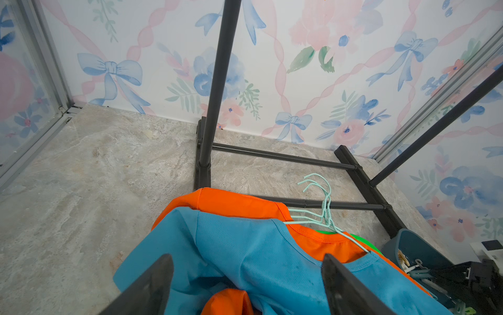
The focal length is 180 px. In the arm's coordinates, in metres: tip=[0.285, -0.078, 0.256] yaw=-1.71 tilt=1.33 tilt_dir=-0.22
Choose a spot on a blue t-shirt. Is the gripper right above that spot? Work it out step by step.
Blue t-shirt: pixel (245, 246)
Where the gripper would land: below the image
Offset right in the image ≈ 0.033 m
Offset up in the image ≈ 0.059 m
Image right, in the arm's axes = (cos(yaw), sin(yaw)) = (cos(-1.71), sin(-1.71)) = (-0.139, -0.990)
Image up, in the arm's axes = (-sin(yaw), cos(yaw)) = (0.990, -0.139)
Move = offset right × image right + offset up × image up = 0.033 × (-0.139, -0.990) + 0.059 × (0.990, -0.139) = (0.054, -0.041) m
New position = tip + move = (0.285, -0.078) + (0.054, -0.041) = (0.339, -0.119) m
Length of the move = √(0.054² + (-0.041)²) = 0.068 m
Lined up (within 0.02 m)? 0.068 ≥ 0.02, so no
